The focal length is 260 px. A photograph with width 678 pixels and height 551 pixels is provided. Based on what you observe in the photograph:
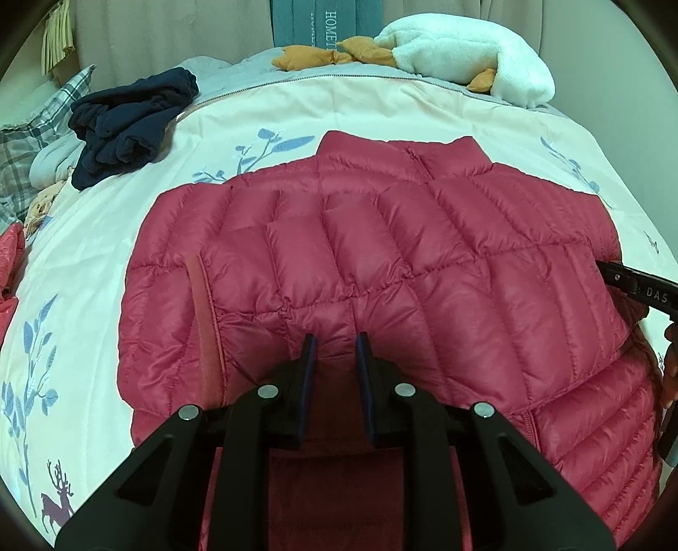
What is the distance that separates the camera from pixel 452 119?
366 millimetres

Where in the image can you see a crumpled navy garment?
(131, 123)

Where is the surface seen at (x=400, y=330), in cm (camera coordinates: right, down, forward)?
(2.7, 2.3, 10.9)

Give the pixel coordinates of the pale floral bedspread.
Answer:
[85,263]

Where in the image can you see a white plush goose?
(466, 55)

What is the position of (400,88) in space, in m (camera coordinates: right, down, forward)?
(0.111, -0.324, 0.358)

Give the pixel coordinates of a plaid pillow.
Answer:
[26, 140]

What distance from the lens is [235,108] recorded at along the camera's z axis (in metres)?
0.357

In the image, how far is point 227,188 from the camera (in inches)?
6.67

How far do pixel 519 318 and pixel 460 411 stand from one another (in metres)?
0.060

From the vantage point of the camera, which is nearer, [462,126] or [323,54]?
[462,126]

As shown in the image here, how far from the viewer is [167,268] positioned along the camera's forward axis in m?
0.133

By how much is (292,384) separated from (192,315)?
78mm

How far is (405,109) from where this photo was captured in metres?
0.372

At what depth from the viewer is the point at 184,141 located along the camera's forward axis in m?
0.365

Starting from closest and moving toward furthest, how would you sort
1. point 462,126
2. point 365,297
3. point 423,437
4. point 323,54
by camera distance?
point 423,437, point 365,297, point 462,126, point 323,54

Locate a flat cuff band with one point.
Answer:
(206, 331)

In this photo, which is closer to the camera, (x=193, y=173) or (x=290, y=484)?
(x=290, y=484)

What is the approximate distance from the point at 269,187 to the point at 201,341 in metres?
0.134

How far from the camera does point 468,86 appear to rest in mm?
424

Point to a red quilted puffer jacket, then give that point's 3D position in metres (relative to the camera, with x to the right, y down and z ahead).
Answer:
[382, 254], at (0.022, -0.010, 0.125)

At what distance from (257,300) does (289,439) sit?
0.073 meters

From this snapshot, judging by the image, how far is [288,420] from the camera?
0.217ft
